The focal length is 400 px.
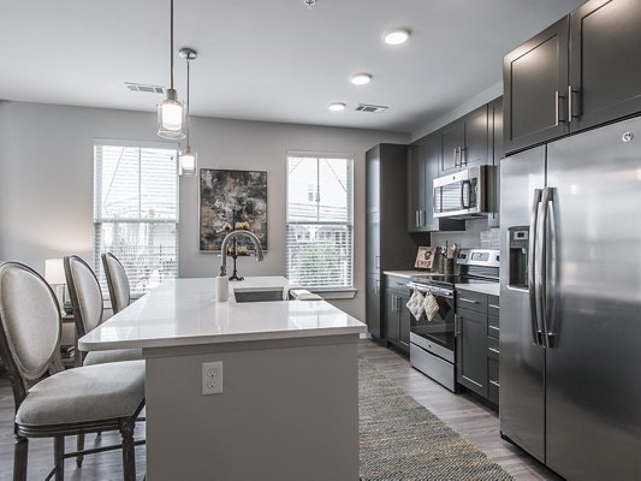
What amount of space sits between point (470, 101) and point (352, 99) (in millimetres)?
1239

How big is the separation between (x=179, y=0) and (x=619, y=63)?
2.38m

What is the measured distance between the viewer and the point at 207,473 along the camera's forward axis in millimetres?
1465

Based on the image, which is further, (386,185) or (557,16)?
(386,185)

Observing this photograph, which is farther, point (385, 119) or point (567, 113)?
point (385, 119)

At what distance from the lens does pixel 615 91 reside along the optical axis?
5.79ft

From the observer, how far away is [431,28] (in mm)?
2767

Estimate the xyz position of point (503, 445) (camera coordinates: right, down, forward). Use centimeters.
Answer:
(115, 129, 251)

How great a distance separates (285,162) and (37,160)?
107 inches

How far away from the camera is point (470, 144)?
3692 millimetres

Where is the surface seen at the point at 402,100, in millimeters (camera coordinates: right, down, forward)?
(868, -1487, 4227)

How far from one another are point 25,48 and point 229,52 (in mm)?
1557

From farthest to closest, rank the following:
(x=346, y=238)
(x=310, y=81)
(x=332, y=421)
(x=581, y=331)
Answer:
(x=346, y=238), (x=310, y=81), (x=581, y=331), (x=332, y=421)

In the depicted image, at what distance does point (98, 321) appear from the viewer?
2.44m

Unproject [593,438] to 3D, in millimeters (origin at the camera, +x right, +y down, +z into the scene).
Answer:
(1259, 912, 1832)

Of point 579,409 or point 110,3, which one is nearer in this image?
point 579,409

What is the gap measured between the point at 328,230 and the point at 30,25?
352cm

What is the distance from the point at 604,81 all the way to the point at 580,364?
133cm

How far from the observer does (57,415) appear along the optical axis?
4.91ft

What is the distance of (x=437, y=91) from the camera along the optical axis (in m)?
3.99

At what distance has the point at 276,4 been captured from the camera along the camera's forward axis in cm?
250

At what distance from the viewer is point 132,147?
15.1 ft

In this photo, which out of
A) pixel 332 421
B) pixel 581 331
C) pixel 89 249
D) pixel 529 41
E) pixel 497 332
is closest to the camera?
pixel 332 421
